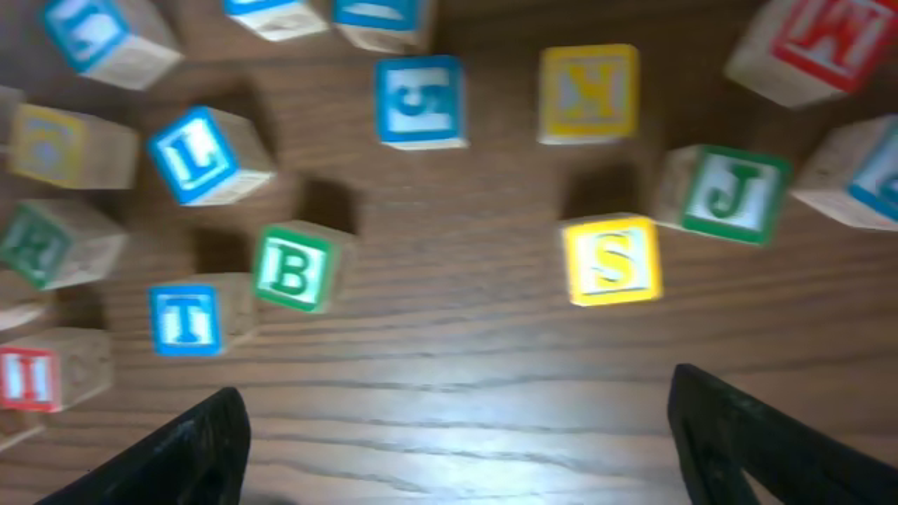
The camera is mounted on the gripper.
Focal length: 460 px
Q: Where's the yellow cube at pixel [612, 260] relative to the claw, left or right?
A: Right.
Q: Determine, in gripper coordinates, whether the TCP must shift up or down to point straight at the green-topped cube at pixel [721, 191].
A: Up.
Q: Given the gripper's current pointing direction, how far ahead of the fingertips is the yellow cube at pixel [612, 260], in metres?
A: 0.075 metres.
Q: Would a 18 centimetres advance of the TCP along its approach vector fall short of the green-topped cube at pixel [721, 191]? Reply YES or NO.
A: NO.
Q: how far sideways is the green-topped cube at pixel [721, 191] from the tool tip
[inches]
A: Right: 3.7 inches.
